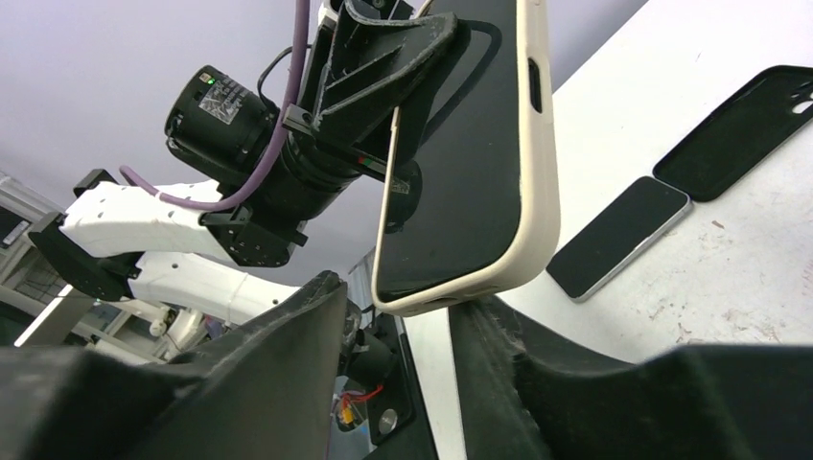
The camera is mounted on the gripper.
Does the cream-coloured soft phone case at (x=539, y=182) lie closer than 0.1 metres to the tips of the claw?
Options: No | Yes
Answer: Yes
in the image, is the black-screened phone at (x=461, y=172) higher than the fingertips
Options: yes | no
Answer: yes
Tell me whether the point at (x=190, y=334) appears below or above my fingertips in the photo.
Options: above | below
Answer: below
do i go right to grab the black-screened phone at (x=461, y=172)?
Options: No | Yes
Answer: Yes
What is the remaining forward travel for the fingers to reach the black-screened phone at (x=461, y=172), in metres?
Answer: 0.009 metres
